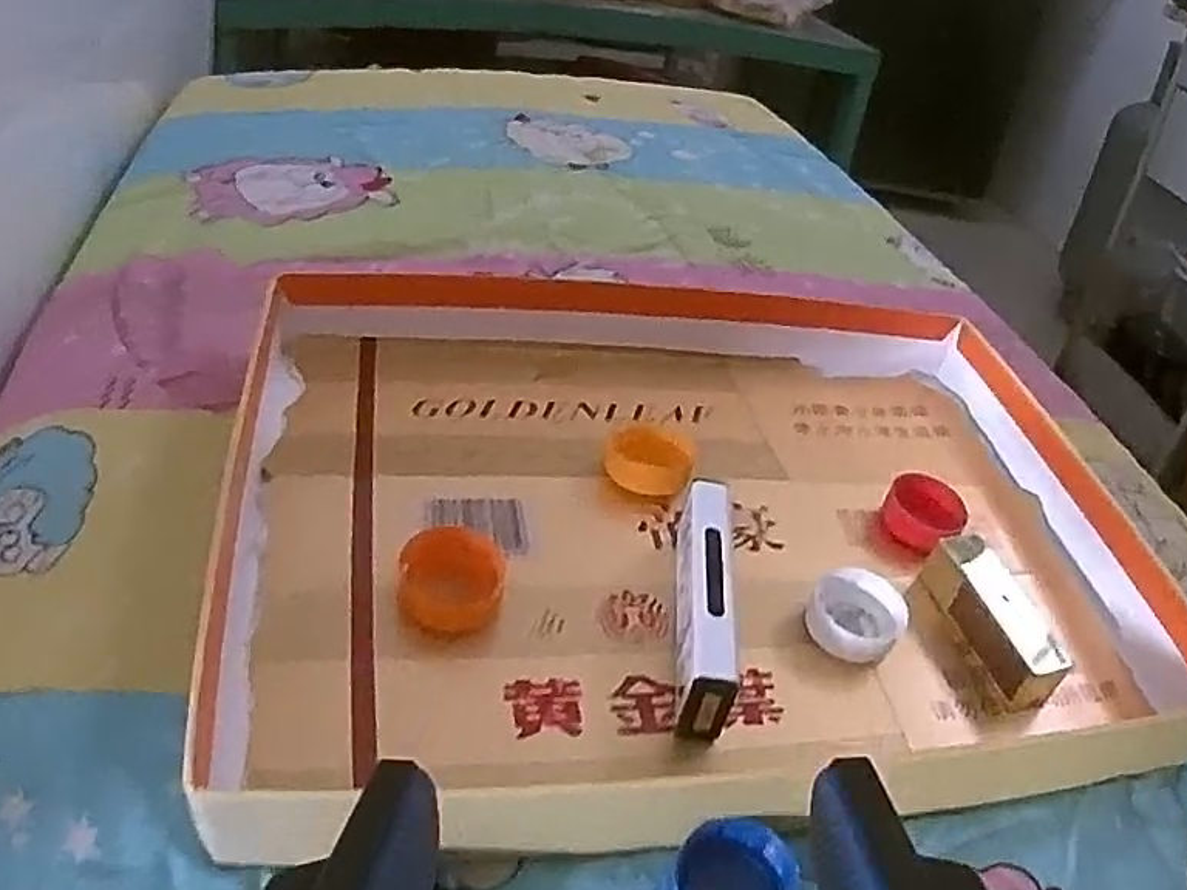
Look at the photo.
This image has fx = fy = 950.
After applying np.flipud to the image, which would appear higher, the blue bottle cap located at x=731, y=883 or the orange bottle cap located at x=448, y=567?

the blue bottle cap

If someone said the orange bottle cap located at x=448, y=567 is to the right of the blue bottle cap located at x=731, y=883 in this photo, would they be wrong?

yes

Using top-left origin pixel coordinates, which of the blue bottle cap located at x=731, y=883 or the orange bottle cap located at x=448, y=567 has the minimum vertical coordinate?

the orange bottle cap

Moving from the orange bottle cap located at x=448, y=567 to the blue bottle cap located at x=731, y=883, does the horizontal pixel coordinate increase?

yes

